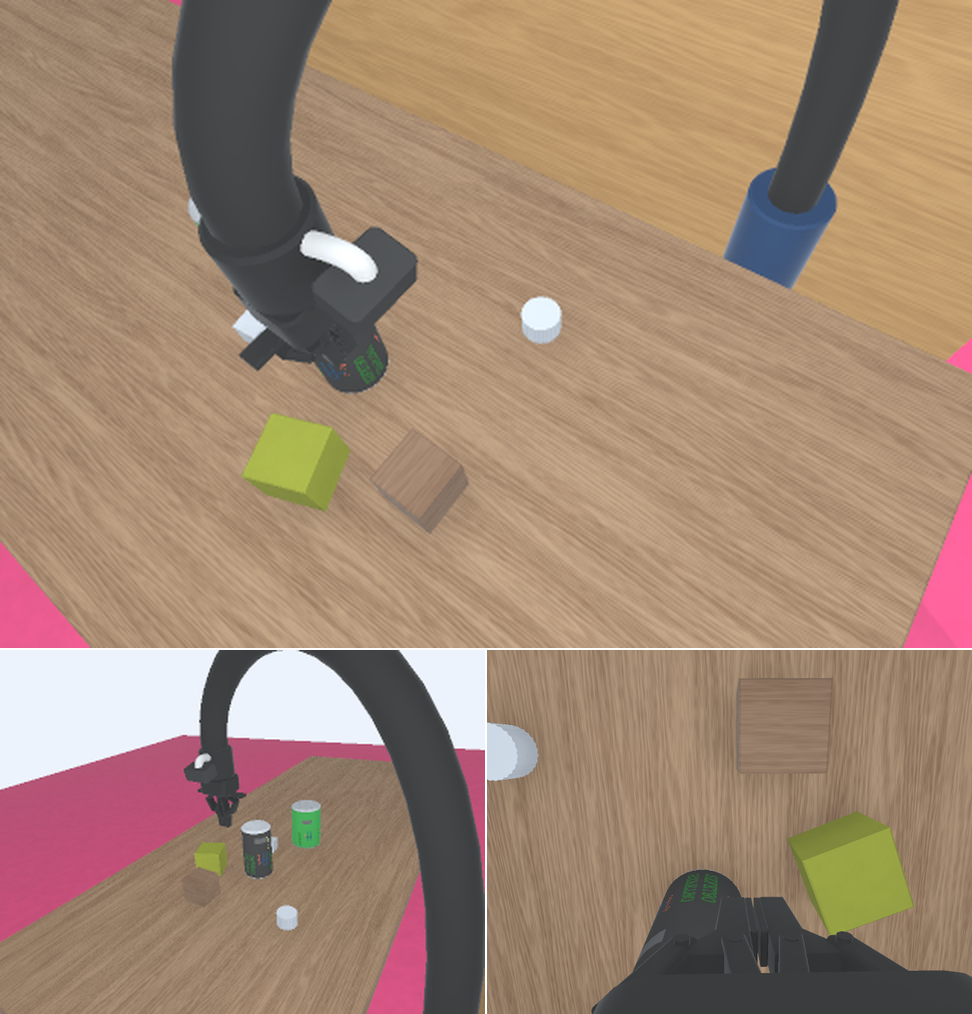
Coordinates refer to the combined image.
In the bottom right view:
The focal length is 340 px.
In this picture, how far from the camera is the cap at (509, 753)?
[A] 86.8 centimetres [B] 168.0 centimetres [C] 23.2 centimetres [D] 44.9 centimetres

C

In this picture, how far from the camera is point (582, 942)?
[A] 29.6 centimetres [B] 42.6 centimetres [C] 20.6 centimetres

A

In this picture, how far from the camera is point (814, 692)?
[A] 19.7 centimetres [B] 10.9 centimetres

A

